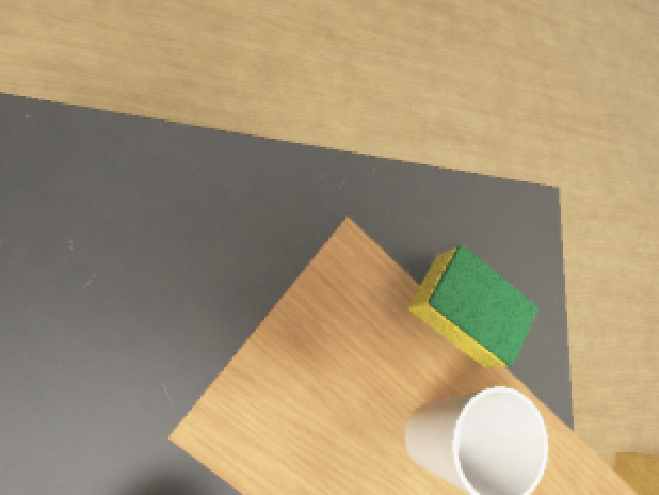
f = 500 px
Q1. Which is farther out, the spot at [188, 374] or the sponge @ [474, 308]?
A1. the sponge @ [474, 308]

Q2. How far off is the cup @ [485, 444] from whoever took this picture, in millimetres?
A2. roughly 388 mm

Q3. Can you tell me whether the spot at [197, 425] or the spot at [378, 80] is closer to the camera?
A3. the spot at [197, 425]

Q4. Is it the spot at [593, 137] or the spot at [286, 259] that's closer to the camera?
A4. the spot at [286, 259]

